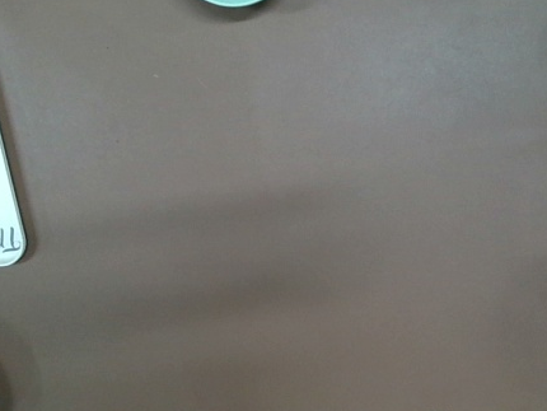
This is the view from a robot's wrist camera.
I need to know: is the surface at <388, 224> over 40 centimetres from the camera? Yes.
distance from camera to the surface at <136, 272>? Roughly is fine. 64 centimetres.
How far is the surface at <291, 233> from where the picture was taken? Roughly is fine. 60 centimetres.
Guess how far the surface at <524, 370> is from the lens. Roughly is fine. 58 centimetres.
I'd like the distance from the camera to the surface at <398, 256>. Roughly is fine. 59 centimetres.
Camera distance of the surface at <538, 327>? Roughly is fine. 57 centimetres.
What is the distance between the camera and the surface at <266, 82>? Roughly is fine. 58 centimetres.
